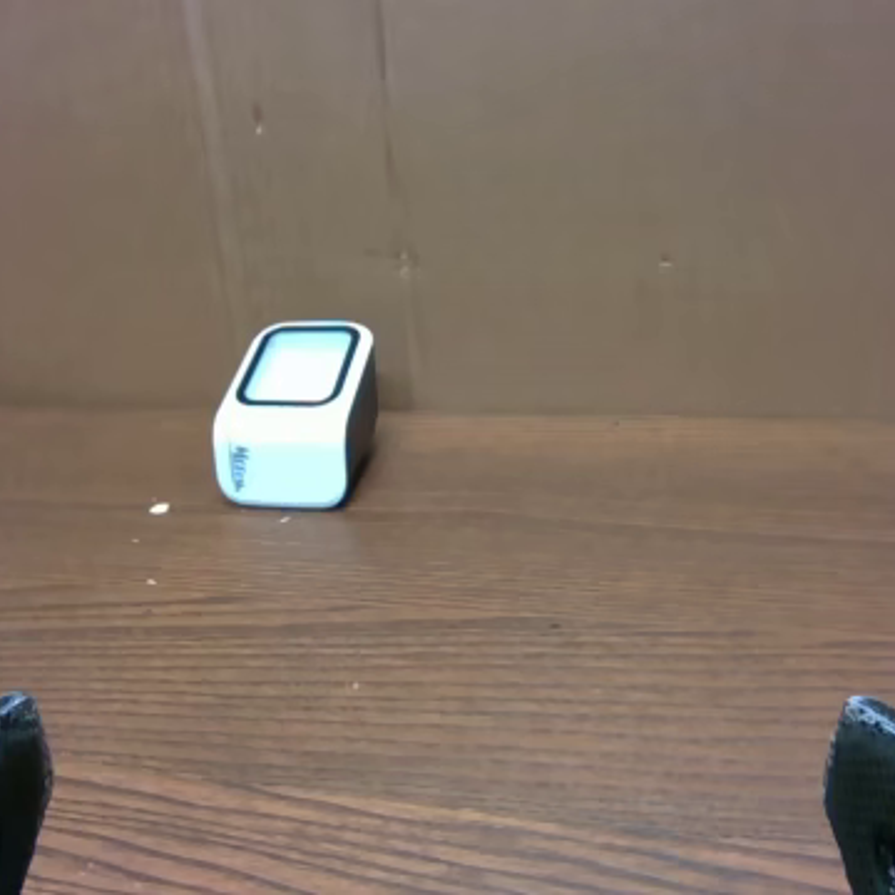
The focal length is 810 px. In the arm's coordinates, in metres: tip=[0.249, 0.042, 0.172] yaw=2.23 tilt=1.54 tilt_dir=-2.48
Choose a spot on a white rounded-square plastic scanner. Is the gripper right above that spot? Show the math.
White rounded-square plastic scanner: at (299, 411)
Where the gripper would land: below the picture
Gap right in the picture ~ -0.097 m
Gap up in the picture ~ 0.405 m
Picture right, in the arm's axes = (cos(yaw), sin(yaw)) = (cos(2.23), sin(2.23)) = (-0.612, 0.790)
Picture up, in the arm's axes = (-sin(yaw), cos(yaw)) = (-0.790, -0.612)
Move = gap right * picture right + gap up * picture up = -0.097 * (-0.612, 0.790) + 0.405 * (-0.790, -0.612) = (-0.261, -0.324) m
Goal = tip + move = (0.249, 0.042) + (-0.261, -0.324) = (-0.012, -0.282) m
Distance to move = sqrt((-0.261)**2 + (-0.324)**2) = 0.416 m
Lined up (within 0.02 m)? 0.416 >= 0.02, so no
